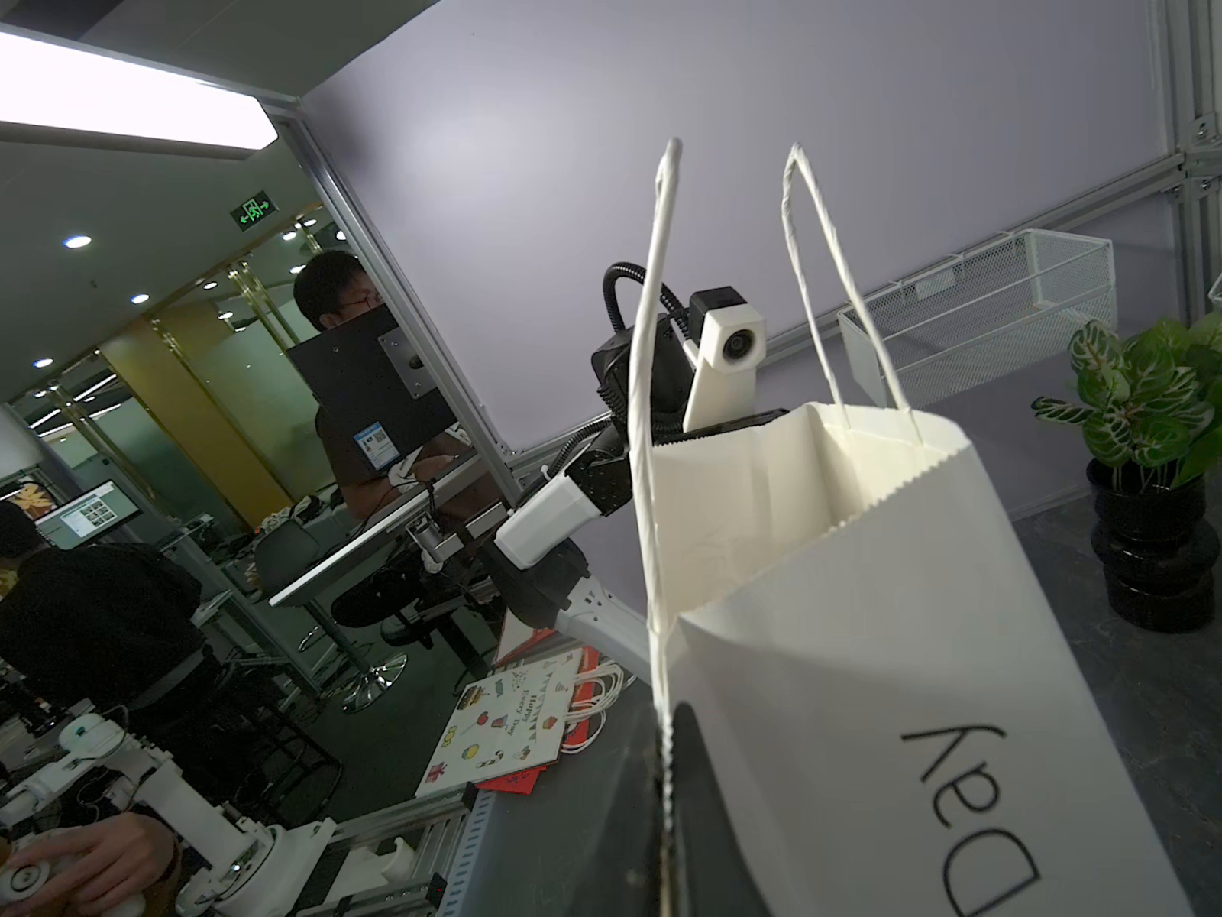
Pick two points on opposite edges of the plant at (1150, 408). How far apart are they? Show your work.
Actual size ≈ 15.1 cm
Endpoints: (1145, 330), (1157, 488)
Size in the image = sqrt((1157 - 1145)^2 + (488 - 330)^2) = 158 px
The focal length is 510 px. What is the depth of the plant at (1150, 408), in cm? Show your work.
Depth = focal length * actual size / size in the image = 510 * 15.1 / 158 = 48.7 cm
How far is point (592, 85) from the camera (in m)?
0.651
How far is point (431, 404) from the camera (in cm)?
91.5
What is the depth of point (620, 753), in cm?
76.1
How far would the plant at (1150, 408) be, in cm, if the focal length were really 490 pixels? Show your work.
Depth = focal length * actual size / size in the image = 490 * 15.1 / 158 = 46.8 cm
